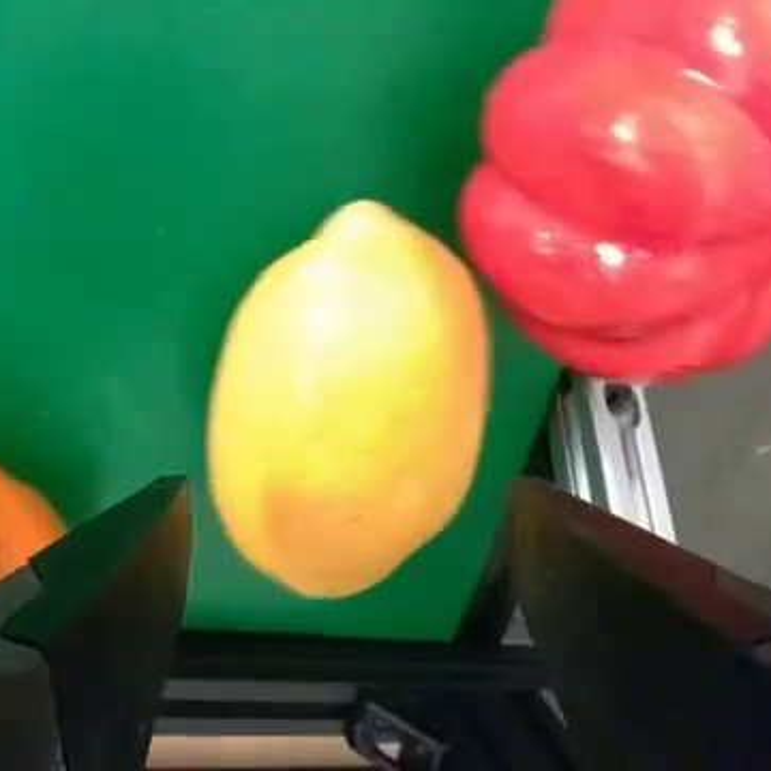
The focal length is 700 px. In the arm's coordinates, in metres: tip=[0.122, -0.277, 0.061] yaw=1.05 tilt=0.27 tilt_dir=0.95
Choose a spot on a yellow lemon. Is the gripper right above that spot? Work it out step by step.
Yellow lemon: at (350, 397)
Going straight down, the gripper lands at: (321, 460)
Gap right in the picture ≈ 0.006 m
Gap up in the picture ≈ 0.012 m
Picture right, in the arm's axes = (cos(yaw), sin(yaw)) = (cos(1.05), sin(1.05)) = (0.498, 0.867)
Picture up, in the arm's axes = (-sin(yaw), cos(yaw)) = (-0.867, 0.498)
Move = gap right * picture right + gap up * picture up = 0.006 * (0.498, 0.867) + 0.012 * (-0.867, 0.498) = (-0.007, 0.011) m
Target = tip + move = (0.122, -0.277) + (-0.007, 0.011) = (0.115, -0.266) m
Distance to move = sqrt((-0.007)^2 + 0.011^2) = 0.013 m
Lined up (within 0.02 m)? 0.013 < 0.02, so yes
